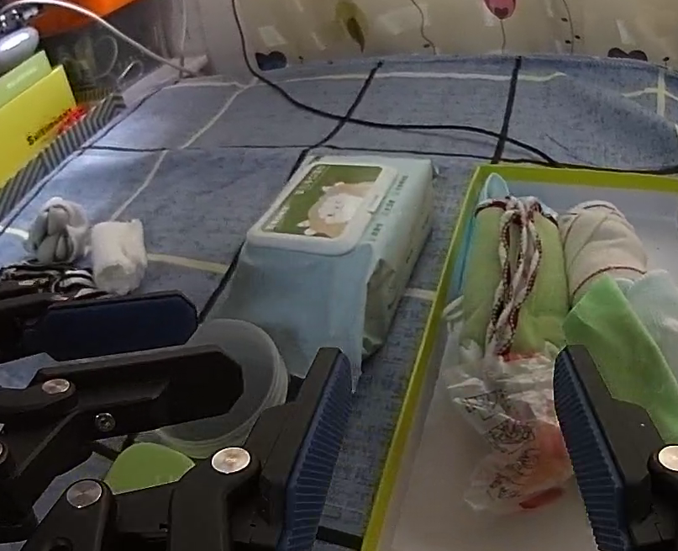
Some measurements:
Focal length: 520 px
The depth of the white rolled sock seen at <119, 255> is 14 in.
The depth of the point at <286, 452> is 3 in.
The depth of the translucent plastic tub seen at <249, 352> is 9 in.
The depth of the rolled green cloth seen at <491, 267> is 10 in.
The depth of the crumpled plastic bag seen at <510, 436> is 8 in.
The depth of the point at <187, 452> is 8 in.
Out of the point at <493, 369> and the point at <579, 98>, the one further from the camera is the point at <579, 98>.
